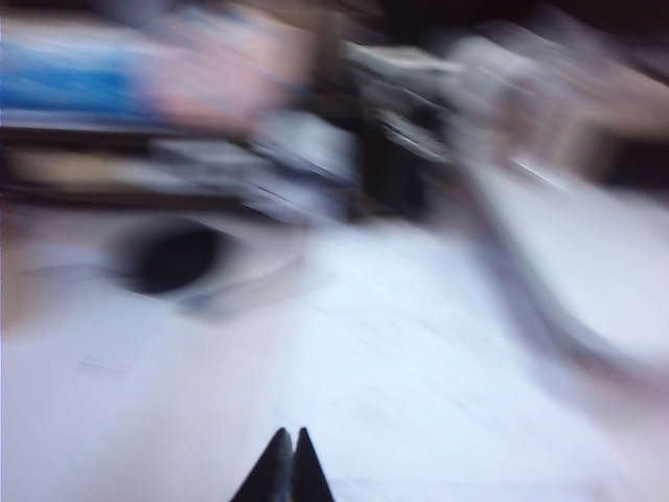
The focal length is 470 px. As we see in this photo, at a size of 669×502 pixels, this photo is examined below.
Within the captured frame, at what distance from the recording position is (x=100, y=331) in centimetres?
38.6

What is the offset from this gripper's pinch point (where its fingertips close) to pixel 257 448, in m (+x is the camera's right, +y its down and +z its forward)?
(-0.044, 0.091, 0.212)

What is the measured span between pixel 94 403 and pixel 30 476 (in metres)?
0.057

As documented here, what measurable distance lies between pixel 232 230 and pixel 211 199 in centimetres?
4.0

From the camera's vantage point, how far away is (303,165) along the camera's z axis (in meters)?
0.484

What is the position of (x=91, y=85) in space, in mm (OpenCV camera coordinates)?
(-230, -151, 441)

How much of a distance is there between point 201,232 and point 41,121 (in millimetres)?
179

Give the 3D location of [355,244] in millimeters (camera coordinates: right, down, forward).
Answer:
(17, -6, 511)

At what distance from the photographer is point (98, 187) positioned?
0.496 m

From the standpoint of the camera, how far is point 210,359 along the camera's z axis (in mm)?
367

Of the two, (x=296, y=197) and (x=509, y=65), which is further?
(x=509, y=65)

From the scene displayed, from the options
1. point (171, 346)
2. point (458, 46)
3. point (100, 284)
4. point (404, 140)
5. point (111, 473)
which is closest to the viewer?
point (111, 473)

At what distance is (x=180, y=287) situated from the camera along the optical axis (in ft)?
1.416

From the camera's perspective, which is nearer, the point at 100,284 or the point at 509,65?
the point at 100,284

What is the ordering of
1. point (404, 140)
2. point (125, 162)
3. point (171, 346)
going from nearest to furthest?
point (171, 346)
point (125, 162)
point (404, 140)

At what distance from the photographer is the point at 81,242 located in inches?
19.15

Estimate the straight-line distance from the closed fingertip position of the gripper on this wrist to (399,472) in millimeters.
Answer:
231

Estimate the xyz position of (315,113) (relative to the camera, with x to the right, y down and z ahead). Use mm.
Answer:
(-30, -158, 554)

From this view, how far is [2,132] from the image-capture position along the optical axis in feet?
1.477

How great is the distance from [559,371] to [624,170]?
27.4 centimetres

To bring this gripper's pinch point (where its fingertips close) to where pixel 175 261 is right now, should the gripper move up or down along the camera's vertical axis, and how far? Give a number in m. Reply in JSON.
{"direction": "up", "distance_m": 0.025}

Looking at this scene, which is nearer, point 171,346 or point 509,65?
point 171,346

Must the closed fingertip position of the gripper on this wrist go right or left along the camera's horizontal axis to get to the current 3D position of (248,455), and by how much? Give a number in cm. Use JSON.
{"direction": "left", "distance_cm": 5.0}

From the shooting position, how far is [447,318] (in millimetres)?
422

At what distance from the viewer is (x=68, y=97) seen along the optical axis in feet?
1.459

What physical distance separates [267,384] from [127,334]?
0.415ft

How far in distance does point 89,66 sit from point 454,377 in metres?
0.423
